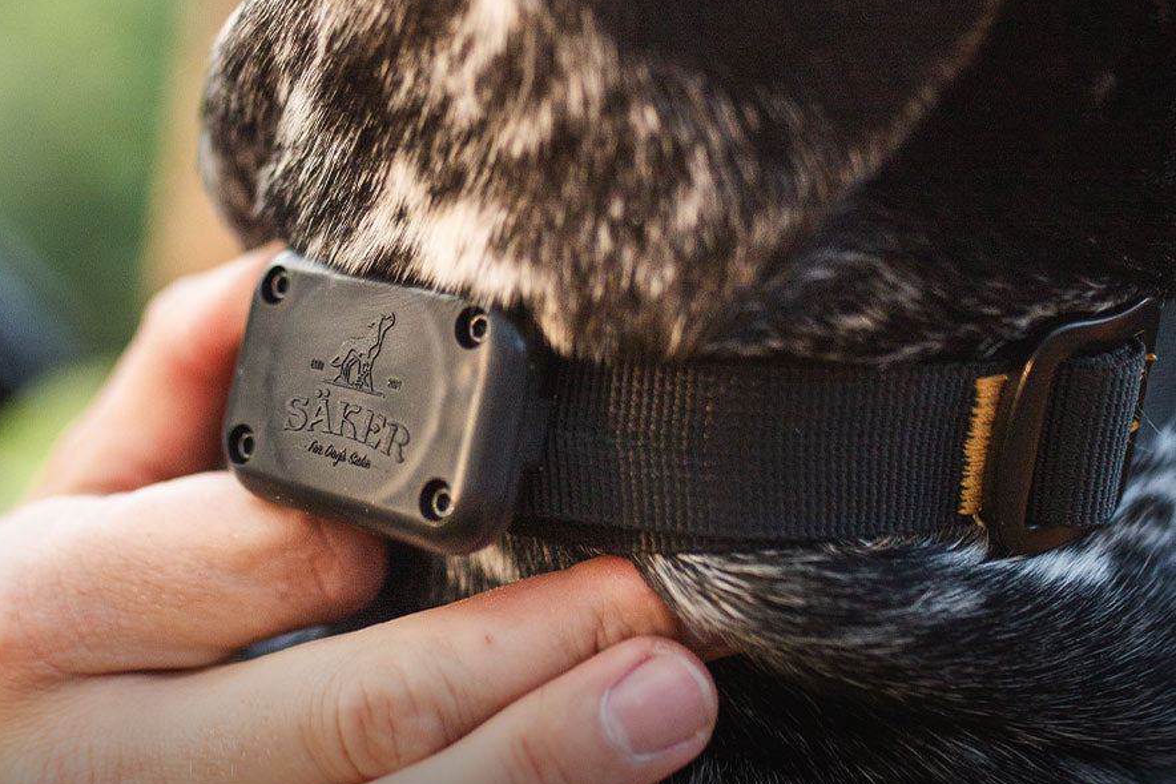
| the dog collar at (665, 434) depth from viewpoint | 25.1 centimetres. |
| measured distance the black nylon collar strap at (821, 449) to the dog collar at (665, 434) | 2.2 centimetres. |
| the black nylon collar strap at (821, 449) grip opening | 2.5 centimetres. |
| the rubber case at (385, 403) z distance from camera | 25.5 centimetres. |
